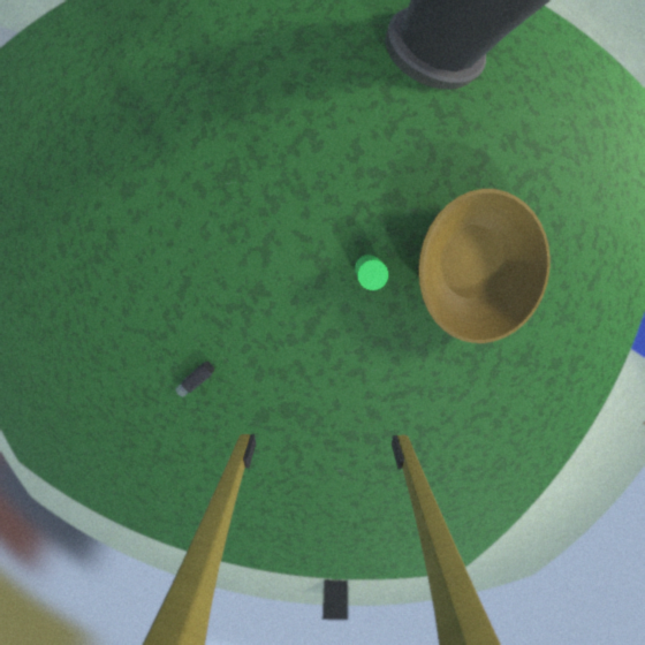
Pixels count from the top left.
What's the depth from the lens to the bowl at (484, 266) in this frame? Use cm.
In this image, the depth of the bowl at (484, 266) is roughly 23.1 centimeters.

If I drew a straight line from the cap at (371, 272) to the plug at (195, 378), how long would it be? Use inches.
The segment joining the cap at (371, 272) and the plug at (195, 378) has a length of 7.9 inches.

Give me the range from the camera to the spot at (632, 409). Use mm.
In this image, the depth of the spot at (632, 409) is roughly 1323 millimeters.

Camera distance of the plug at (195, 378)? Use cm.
The plug at (195, 378) lies at roughly 27.2 centimeters from the camera.

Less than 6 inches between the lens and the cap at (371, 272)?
no

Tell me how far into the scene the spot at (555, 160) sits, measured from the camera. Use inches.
The spot at (555, 160) lies at roughly 7.5 inches from the camera.

